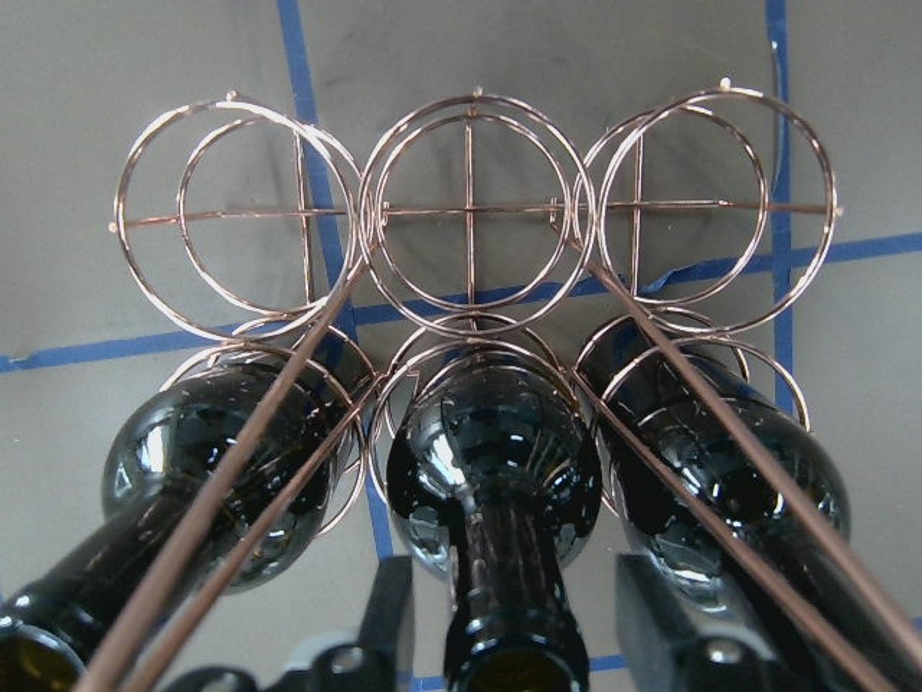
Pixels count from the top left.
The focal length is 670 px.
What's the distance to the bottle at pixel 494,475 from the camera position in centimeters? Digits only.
20.4

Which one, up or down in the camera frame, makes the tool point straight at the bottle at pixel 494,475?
up

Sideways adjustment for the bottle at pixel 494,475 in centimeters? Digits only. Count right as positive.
-0.3

